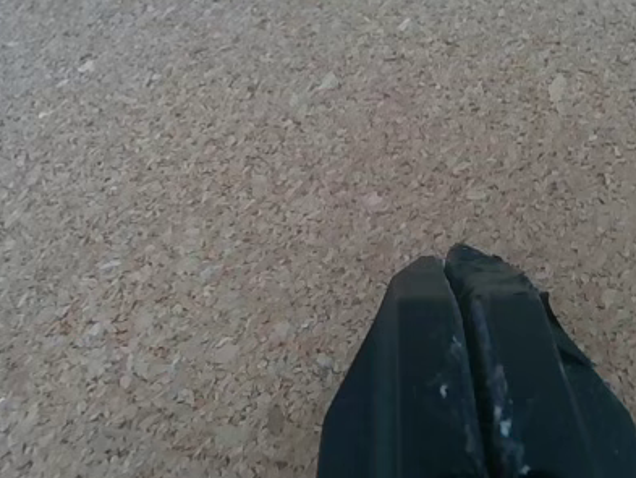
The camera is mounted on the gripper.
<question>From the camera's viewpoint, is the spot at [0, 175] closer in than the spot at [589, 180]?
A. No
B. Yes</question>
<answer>A</answer>
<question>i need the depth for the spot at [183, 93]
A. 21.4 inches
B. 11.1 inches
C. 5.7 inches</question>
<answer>C</answer>
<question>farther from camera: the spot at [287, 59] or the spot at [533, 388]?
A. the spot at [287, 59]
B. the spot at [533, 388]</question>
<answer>A</answer>
